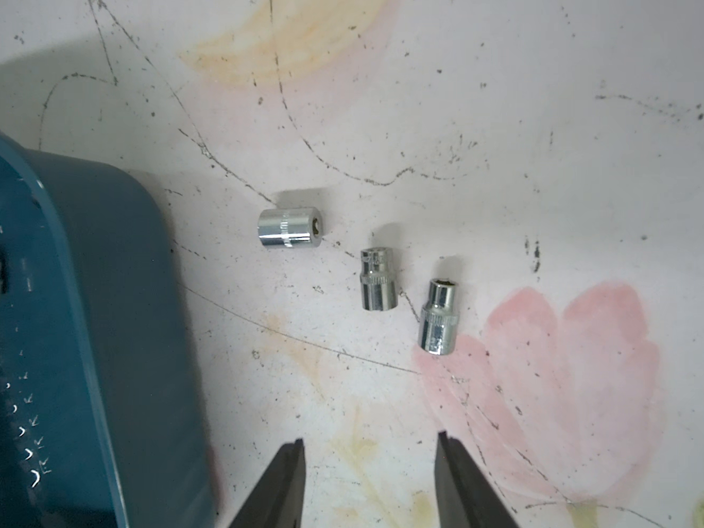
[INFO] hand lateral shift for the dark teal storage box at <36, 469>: 9 inches left.
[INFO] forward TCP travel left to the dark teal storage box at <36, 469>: 4 inches.
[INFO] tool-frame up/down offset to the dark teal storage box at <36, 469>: 5 inches down.
